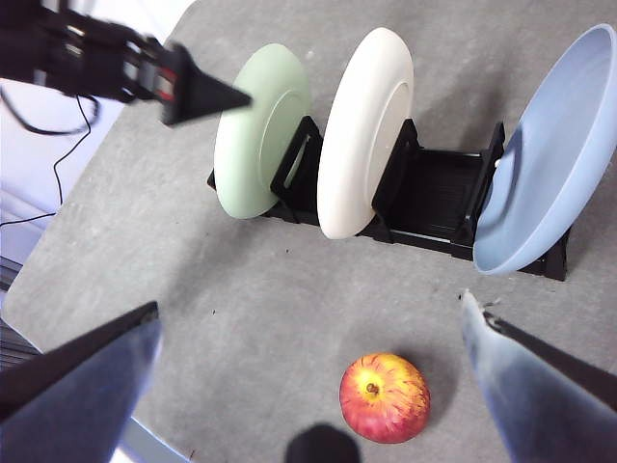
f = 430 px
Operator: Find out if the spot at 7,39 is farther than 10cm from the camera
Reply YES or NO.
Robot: YES
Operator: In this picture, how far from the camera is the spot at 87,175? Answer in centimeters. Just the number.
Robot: 85.2
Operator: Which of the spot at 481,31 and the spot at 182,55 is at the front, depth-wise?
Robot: spot at 182,55
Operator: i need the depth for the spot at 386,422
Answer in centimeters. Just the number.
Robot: 34.0
